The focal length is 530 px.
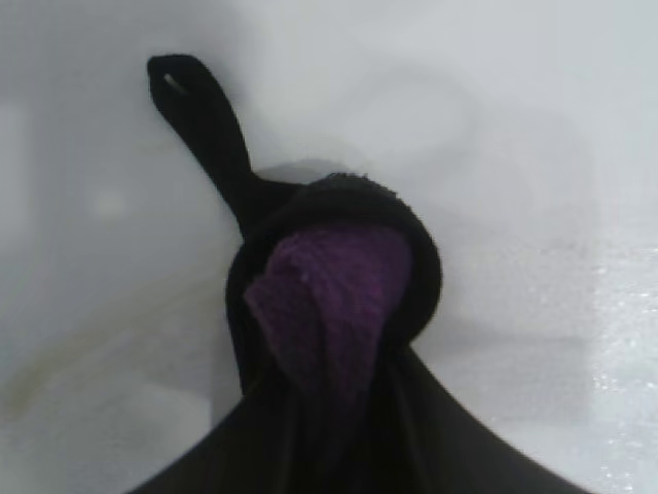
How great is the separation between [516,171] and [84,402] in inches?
5.18

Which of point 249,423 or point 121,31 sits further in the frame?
point 121,31

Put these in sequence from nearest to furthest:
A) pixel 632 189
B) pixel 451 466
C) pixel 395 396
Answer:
1. pixel 451 466
2. pixel 395 396
3. pixel 632 189

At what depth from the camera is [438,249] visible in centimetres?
13.6

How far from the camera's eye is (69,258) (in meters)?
0.15

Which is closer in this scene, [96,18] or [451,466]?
[451,466]

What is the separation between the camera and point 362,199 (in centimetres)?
13.0

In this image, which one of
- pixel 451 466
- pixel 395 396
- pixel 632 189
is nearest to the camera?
pixel 451 466

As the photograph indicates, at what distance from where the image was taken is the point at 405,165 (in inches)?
5.40

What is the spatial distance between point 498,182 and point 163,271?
92 mm

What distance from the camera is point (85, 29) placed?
0.479ft

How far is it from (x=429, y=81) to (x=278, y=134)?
4.2 centimetres

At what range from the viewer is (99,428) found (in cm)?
14.7

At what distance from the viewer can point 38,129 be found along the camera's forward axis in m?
0.15

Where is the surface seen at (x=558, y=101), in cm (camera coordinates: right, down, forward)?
(5.7, -3.4, 13.3)

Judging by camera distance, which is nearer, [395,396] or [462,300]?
[395,396]

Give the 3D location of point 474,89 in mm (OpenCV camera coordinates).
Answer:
(36, -37, 135)

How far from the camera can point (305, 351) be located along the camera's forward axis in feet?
0.35

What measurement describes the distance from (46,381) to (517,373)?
127 mm

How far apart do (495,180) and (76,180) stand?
112 millimetres

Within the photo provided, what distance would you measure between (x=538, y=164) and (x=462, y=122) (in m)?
0.02

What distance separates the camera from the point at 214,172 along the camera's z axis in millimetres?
149

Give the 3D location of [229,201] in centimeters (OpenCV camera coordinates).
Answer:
(-2.9, -1.0, 14.8)
